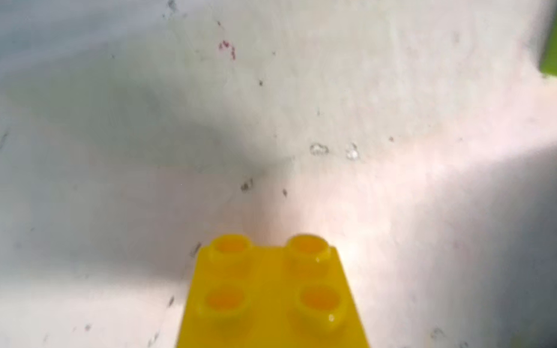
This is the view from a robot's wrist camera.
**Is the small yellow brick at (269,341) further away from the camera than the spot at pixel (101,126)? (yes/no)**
No

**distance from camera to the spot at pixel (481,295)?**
0.128 meters

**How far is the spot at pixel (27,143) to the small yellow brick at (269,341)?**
0.072 meters

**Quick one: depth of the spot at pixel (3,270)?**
0.106 meters

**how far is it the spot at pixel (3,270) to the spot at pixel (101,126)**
0.046 meters

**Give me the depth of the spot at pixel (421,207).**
0.114 meters

